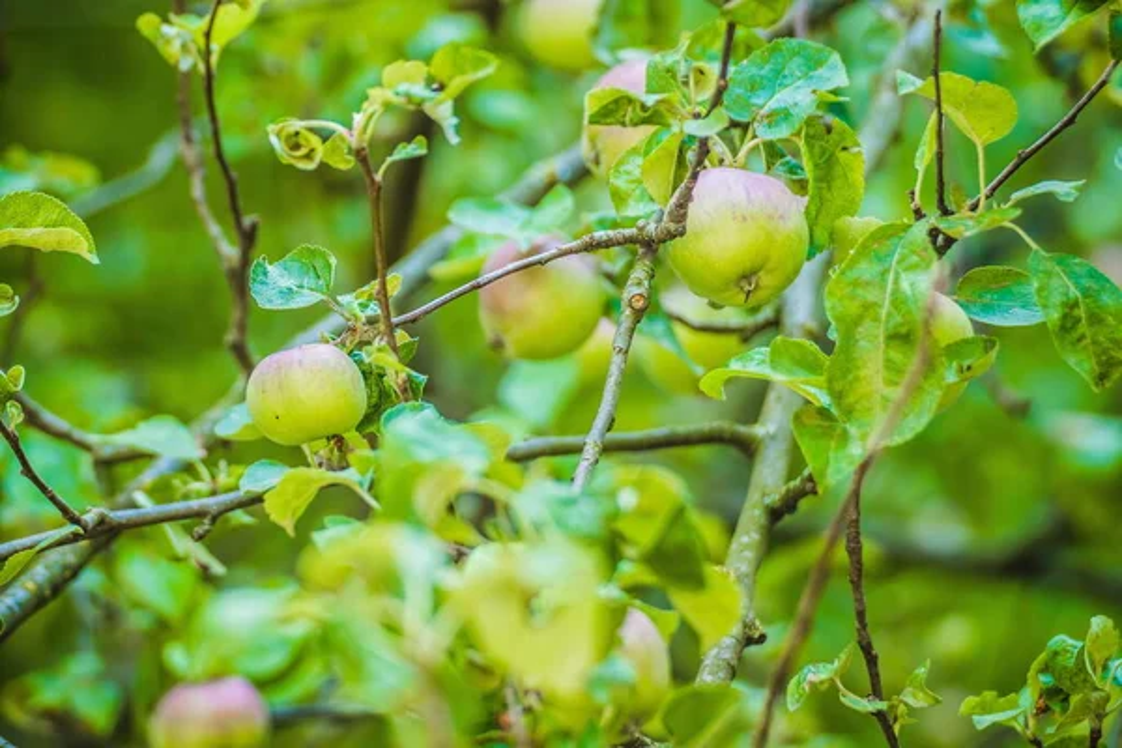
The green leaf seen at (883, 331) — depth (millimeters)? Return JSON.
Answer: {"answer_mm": 709}
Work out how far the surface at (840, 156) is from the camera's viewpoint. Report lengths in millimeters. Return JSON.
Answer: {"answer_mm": 797}
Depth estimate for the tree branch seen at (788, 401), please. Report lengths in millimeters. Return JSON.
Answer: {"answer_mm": 1009}
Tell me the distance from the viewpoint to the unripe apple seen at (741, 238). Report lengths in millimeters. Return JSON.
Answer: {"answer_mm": 788}
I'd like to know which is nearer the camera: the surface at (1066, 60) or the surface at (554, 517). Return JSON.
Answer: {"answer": "surface at (554, 517)"}
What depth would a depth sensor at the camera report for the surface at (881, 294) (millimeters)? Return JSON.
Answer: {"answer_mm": 714}
